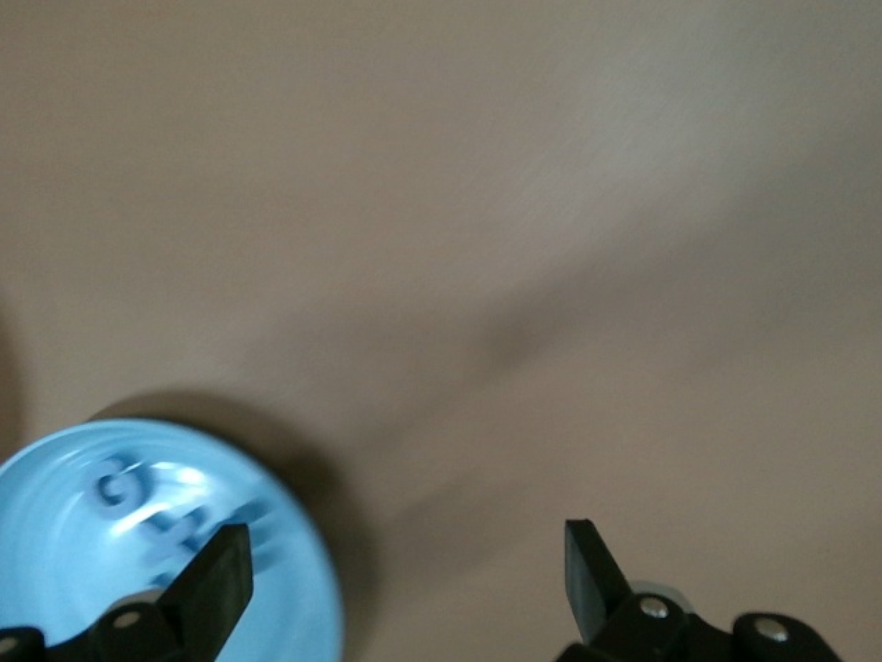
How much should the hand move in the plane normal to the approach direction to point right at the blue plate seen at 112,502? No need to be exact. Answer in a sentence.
To center the blue plate seen at 112,502 on the tool axis, the gripper moves 15cm to the left and 3cm down.
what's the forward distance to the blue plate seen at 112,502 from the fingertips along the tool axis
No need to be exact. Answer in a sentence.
The along-axis distance from the fingertips to the blue plate seen at 112,502 works out to 9cm.
